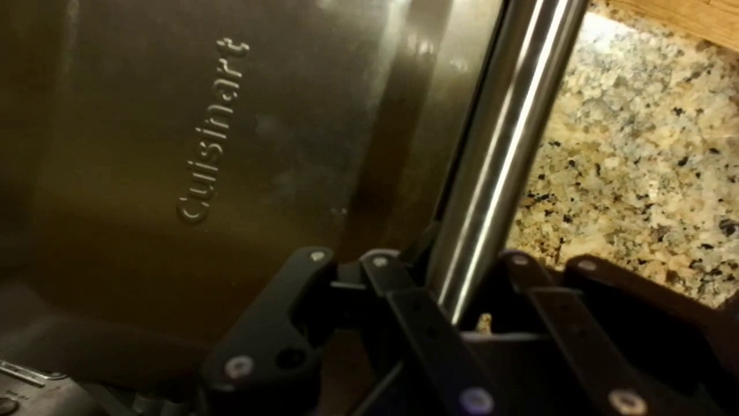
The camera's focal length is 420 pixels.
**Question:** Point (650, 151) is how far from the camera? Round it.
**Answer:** 0.33 metres.

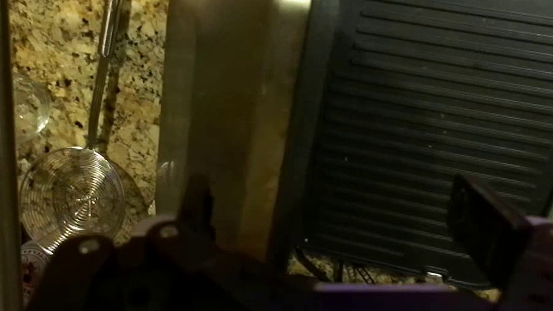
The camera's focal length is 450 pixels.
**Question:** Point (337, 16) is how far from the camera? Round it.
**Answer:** 0.20 metres.

